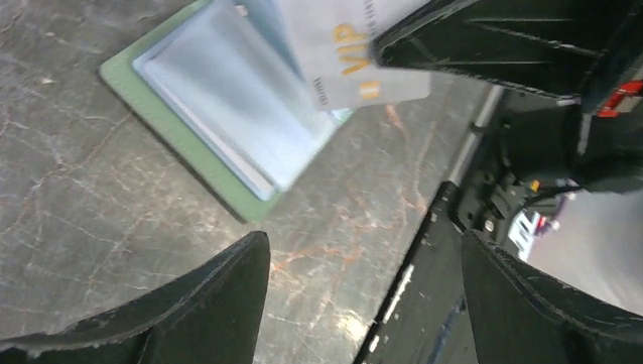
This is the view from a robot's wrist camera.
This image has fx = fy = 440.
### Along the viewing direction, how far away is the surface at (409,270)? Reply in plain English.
In camera coordinates, the surface at (409,270) has a depth of 31.1 cm.

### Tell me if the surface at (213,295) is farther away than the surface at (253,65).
no

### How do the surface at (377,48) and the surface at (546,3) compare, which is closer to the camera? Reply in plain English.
Depth-wise, of the surface at (377,48) and the surface at (546,3), the nearer is the surface at (546,3).

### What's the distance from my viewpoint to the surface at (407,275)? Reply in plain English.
The estimated depth of the surface at (407,275) from the camera is 31.0 cm.

